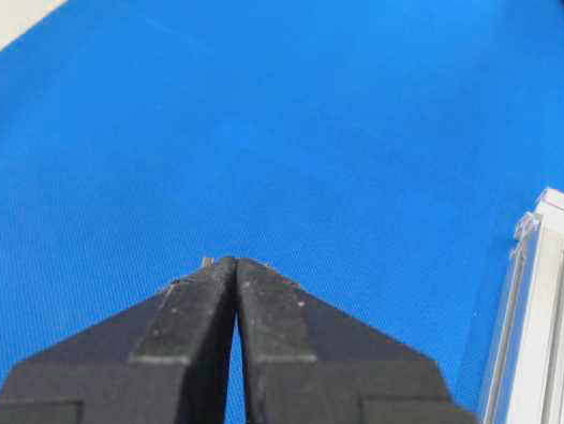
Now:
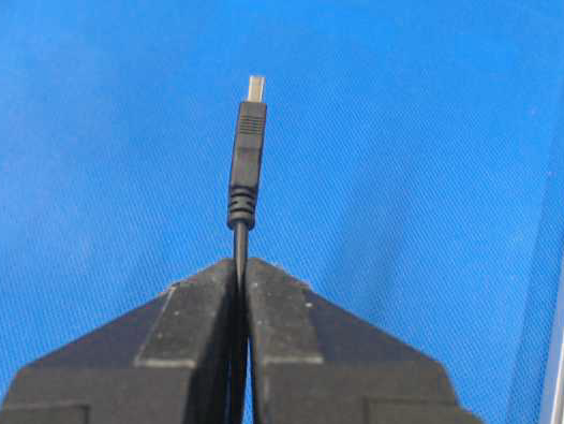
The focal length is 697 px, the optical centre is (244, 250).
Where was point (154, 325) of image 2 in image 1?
on the gripper
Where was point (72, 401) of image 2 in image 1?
on the gripper
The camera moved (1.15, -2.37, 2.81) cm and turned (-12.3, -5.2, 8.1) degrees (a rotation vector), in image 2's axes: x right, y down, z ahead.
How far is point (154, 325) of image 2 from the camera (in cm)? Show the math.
Same point in image 1: it moves with the camera, so can't triangulate
Depth by eye ≈ 10.1 cm
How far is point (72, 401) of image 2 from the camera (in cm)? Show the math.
Same point in image 1: it moves with the camera, so can't triangulate
Depth by eye ≈ 7.4 cm
